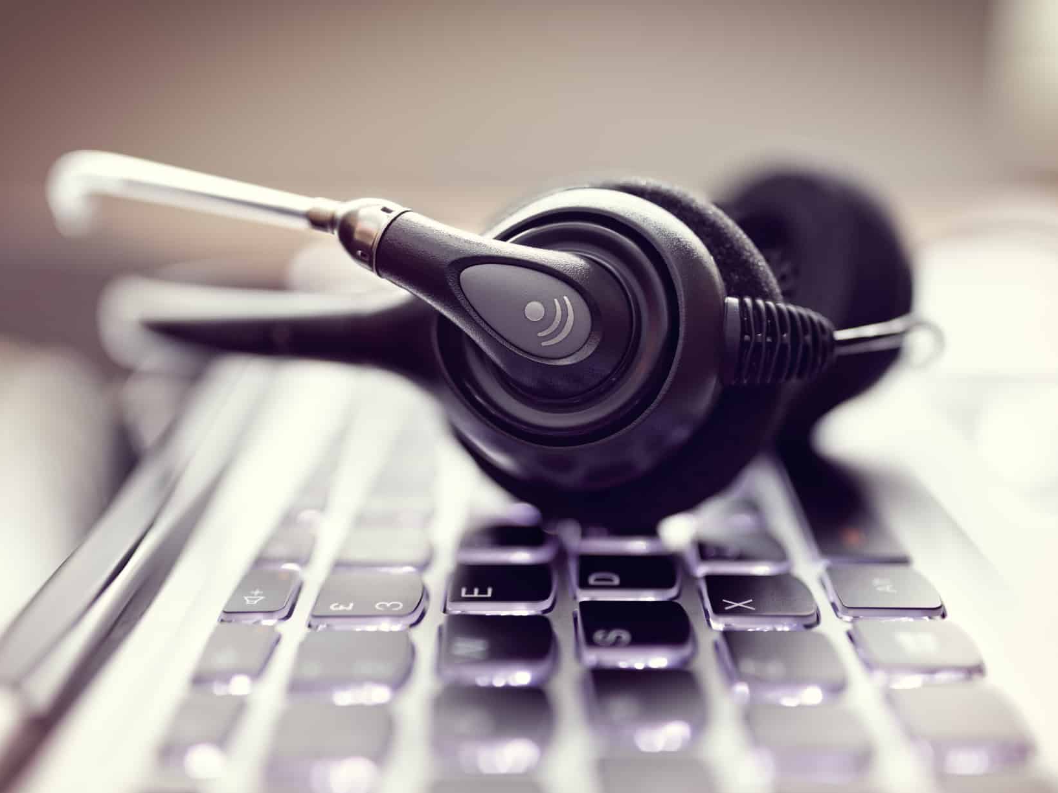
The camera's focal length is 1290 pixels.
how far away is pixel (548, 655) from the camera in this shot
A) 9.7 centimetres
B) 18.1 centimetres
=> B
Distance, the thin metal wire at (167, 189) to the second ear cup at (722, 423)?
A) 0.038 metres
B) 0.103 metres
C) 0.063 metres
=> B
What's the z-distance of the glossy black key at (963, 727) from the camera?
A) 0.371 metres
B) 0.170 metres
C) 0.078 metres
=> B
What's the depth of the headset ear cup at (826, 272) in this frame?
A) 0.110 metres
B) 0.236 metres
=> B
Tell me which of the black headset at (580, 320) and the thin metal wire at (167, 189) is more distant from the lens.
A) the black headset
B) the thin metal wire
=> B
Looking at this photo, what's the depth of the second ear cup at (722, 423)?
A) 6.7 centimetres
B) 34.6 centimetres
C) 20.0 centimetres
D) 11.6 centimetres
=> C
